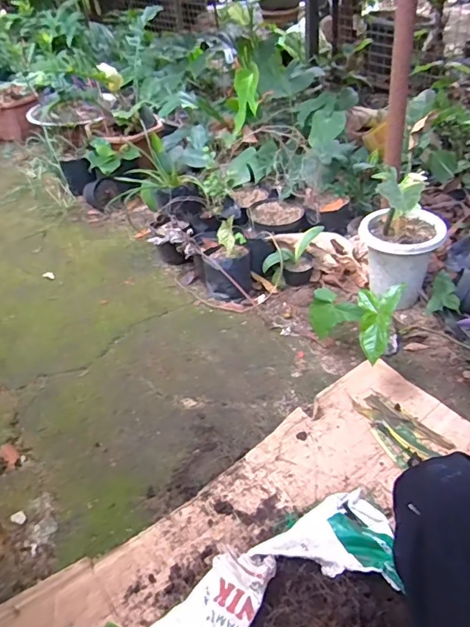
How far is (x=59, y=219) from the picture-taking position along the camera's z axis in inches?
67.46

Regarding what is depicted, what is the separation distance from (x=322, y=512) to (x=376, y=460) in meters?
0.176

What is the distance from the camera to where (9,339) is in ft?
4.235

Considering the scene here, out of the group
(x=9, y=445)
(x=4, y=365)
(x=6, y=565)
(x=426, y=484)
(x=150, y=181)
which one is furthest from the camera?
(x=150, y=181)

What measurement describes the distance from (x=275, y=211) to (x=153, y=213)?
0.454m

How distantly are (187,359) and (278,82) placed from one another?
4.014 feet

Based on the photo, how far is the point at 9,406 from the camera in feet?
3.595

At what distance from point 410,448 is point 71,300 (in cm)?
100.1

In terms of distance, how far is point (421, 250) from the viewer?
1.082 m

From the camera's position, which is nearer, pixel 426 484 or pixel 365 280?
pixel 426 484

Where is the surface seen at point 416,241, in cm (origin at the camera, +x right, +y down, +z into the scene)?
(42.5, -16.9, 109.4)

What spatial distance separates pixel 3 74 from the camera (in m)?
2.438

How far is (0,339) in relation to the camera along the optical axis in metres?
1.290

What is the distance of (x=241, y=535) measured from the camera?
831 mm

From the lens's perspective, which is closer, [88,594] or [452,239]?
[88,594]

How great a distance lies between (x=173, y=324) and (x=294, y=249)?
40.9 cm

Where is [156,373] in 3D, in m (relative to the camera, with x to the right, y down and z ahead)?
(-0.190, 0.145, 1.142)

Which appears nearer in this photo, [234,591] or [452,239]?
[234,591]

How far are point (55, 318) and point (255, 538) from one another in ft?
2.779

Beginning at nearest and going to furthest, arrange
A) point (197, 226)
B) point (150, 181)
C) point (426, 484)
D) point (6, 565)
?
point (426, 484) < point (6, 565) < point (197, 226) < point (150, 181)

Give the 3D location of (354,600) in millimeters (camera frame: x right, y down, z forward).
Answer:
(172, 411, 670)

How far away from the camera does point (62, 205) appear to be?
170.4cm

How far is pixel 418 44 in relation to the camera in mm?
2324
